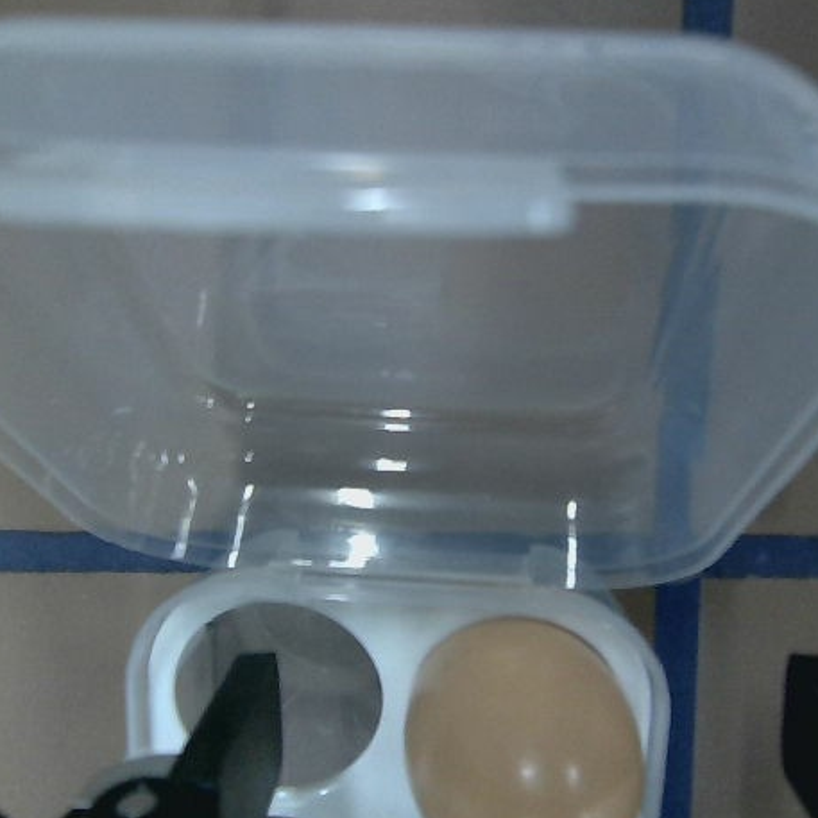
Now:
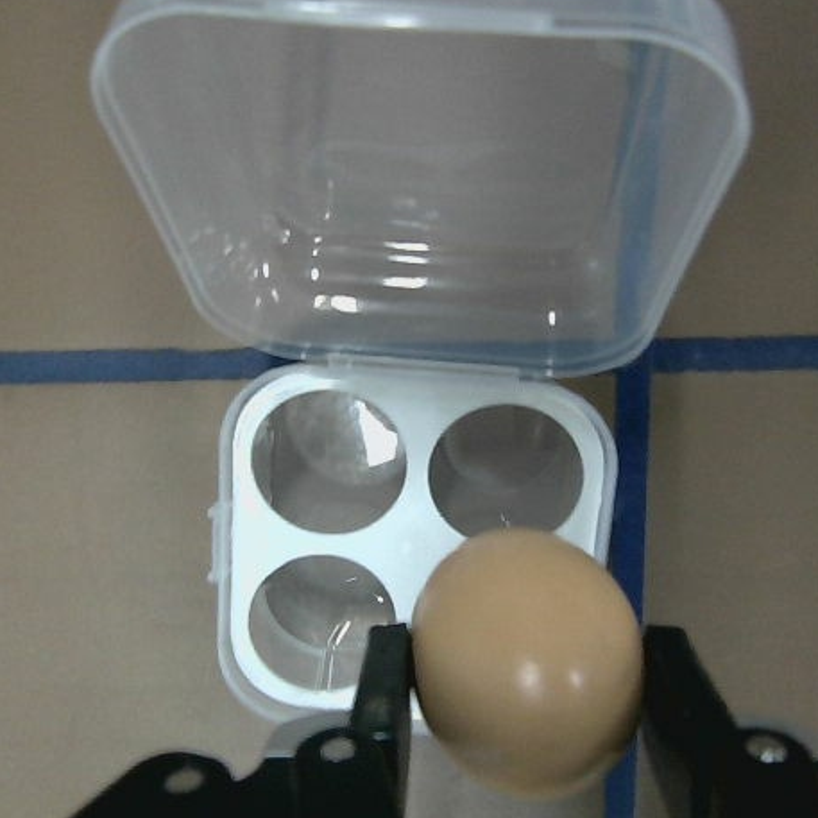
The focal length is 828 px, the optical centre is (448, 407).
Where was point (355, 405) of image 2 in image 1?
[311, 618]
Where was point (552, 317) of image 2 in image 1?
[572, 508]
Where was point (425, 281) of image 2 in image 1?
[397, 462]
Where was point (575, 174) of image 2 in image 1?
[602, 328]
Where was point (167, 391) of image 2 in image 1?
[78, 585]
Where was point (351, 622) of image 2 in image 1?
out of view
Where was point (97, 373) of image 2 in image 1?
out of view
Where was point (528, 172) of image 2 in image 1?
[542, 325]
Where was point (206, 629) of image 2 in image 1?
out of view
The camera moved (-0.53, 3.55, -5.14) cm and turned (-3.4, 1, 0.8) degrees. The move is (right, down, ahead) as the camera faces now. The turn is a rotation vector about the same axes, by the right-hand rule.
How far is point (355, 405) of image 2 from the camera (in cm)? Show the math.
Same point in image 1: (311, 618)
Lens distortion: small
Corrected for the turn = (311, 618) rotated by (3.4, -1, -0.8) degrees = (301, 569)
Parallax in y = 569 − 405 = 164 px
Pixels from centre = 569 − 407 = 162 px
Depth = (focal length × move down − pixels from centre × move ahead) ÷ parallax = (828 × 3.55 − 162 × (-5.14)) ÷ 164 = (2939.4 − (-832.68)) ÷ 164 = 3772.08 ÷ 164 = 23.0 cm
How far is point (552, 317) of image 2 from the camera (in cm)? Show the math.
Same point in image 1: (572, 508)
Lens distortion: small
Corrected for the turn = (572, 508) rotated by (3.4, -1, -0.8) degrees = (558, 457)
Parallax in y = 457 − 317 = 140 px
Pixels from centre = 457 − 407 = 50 px
Depth = (focal length × move down − pixels from centre × move ahead) ÷ parallax = (828 × 3.55 − 50 × (-5.14)) ÷ 140 = (2939.4 − (-257)) ÷ 140 = 3196.4 ÷ 140 = 22.8 cm
